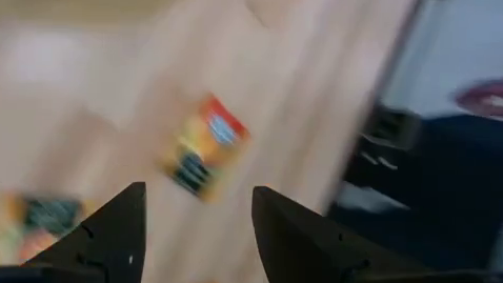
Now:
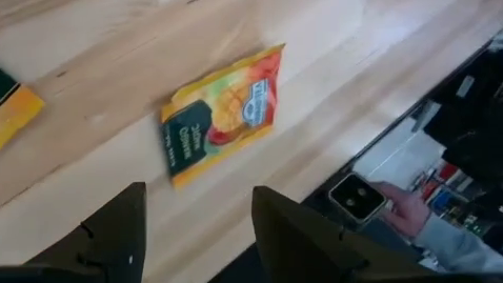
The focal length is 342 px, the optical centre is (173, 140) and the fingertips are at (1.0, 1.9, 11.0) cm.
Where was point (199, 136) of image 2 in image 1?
[198, 168]
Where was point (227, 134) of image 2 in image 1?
[217, 156]
